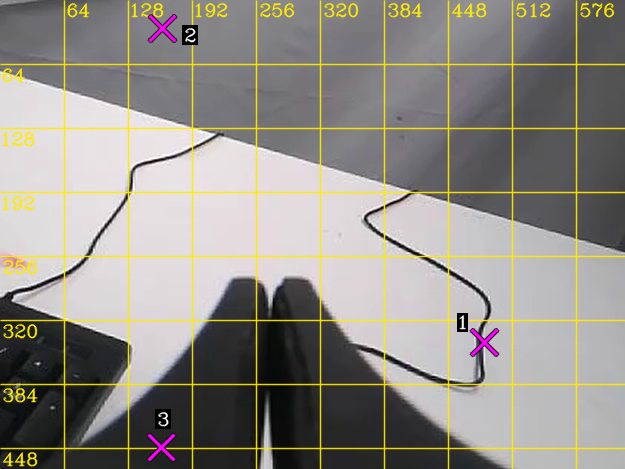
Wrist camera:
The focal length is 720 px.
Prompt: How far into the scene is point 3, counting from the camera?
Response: 6.8 cm

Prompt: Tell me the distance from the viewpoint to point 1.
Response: 52.1 cm

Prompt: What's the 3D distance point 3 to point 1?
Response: 47.5 cm

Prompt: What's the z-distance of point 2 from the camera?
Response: 118.6 cm

